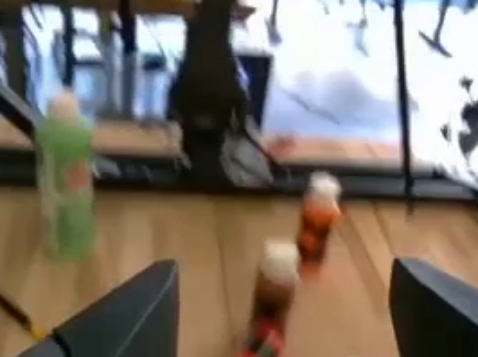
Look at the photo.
Operator: How long is the teal white-capped bottle at (63, 133) in actual size (cm)?
Robot: 16.2 centimeters
Operator: Could you tell me whether the teal white-capped bottle at (63, 133) would fit into a gap 9 centimeters wide? True or false?
Robot: true
